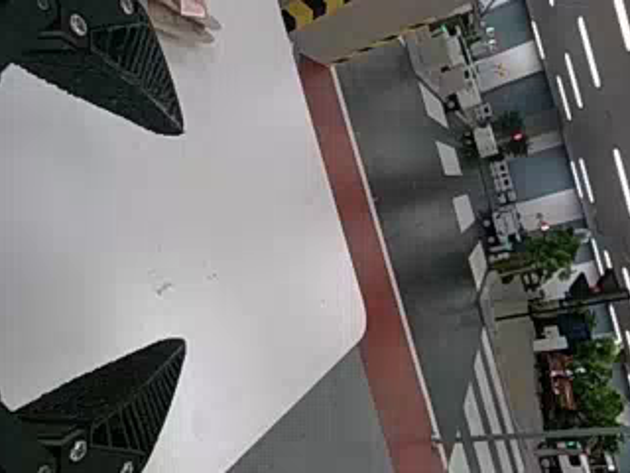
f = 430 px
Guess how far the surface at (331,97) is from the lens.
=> roughly 3.12 meters
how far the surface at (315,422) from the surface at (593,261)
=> roughly 13.91 meters
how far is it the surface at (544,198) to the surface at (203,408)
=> roughly 15.78 meters
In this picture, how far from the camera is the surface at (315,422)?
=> roughly 1.92 meters
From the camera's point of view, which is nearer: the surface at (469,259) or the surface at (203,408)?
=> the surface at (203,408)
